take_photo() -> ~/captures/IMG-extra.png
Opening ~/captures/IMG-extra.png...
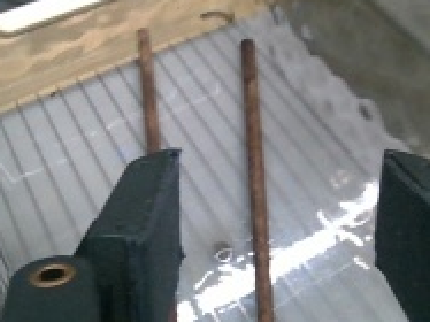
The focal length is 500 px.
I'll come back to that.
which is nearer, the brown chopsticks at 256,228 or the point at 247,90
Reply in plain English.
The brown chopsticks at 256,228 is the nearer one.
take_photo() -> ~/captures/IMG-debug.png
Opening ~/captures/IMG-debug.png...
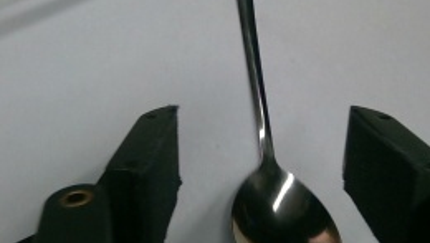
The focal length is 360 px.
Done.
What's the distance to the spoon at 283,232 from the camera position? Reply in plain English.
Estimated at 113 mm.
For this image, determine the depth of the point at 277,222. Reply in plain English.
About 114 mm.
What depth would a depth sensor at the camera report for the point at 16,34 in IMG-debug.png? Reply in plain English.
About 166 mm.
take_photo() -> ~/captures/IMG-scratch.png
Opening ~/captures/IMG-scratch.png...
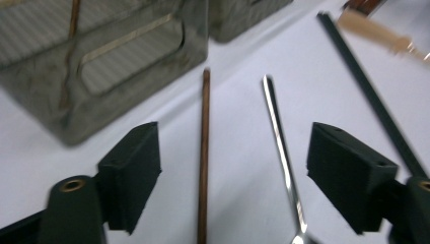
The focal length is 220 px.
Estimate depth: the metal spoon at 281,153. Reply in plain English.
Around 169 mm.
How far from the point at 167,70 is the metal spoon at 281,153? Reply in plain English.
They're about 115 mm apart.
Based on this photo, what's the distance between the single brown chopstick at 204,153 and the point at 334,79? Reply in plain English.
Roughly 151 mm in a straight line.
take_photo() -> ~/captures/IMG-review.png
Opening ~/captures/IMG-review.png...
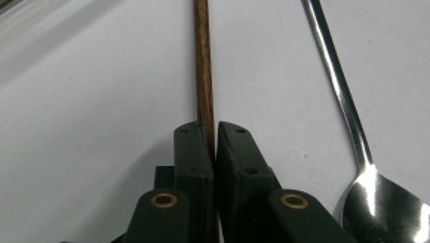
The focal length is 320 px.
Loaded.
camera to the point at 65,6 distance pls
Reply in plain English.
It's about 139 mm away.
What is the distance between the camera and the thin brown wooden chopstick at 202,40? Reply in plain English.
I'd say 137 mm.
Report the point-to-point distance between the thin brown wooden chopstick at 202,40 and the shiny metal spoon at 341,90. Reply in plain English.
The distance is about 61 mm.
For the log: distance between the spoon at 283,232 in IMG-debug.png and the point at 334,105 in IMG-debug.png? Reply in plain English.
My estimate is 80 mm.
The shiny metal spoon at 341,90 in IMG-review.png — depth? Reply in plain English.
It's about 136 mm away.
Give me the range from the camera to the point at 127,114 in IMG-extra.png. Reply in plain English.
About 238 mm.
